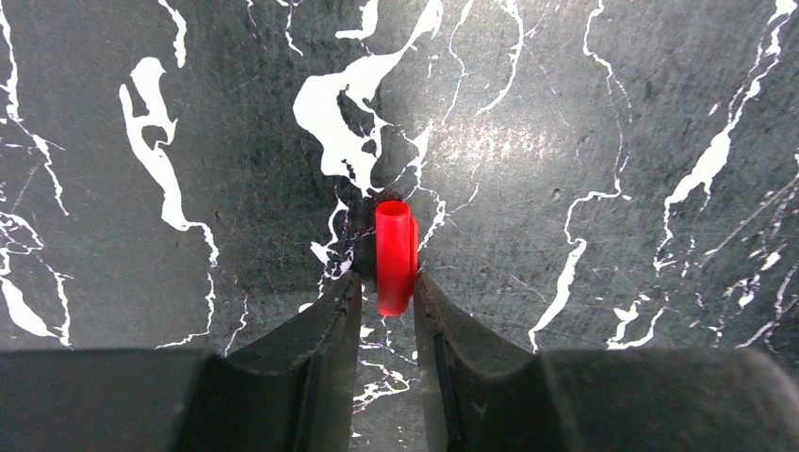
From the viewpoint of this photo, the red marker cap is thirteen centimetres away.
